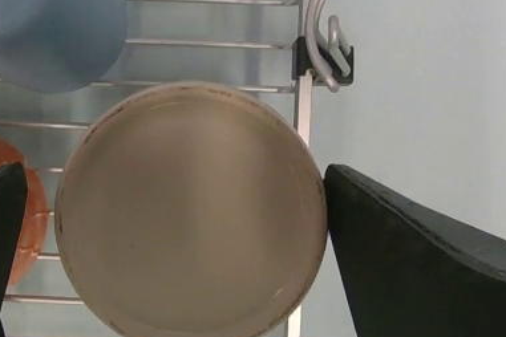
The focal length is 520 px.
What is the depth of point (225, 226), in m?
0.139
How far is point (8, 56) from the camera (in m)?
0.187
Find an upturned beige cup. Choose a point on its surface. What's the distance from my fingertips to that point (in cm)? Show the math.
Where the fingertips would meet: pixel (173, 174), depth ≈ 14.9 cm
Upturned beige cup: pixel (191, 219), depth ≈ 13.9 cm
Forward = object depth - fingertip depth = 13.9 - 14.9 = -1.0 cm
Right of the fingertips ≈ 0.5 cm
Down from the fingertips ≈ 1.1 cm
Straight-line distance = √(forward² + right² + down²) = √((-1.0)² + 0.5² + 1.1²) = 1.6 cm
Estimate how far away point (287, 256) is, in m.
0.137
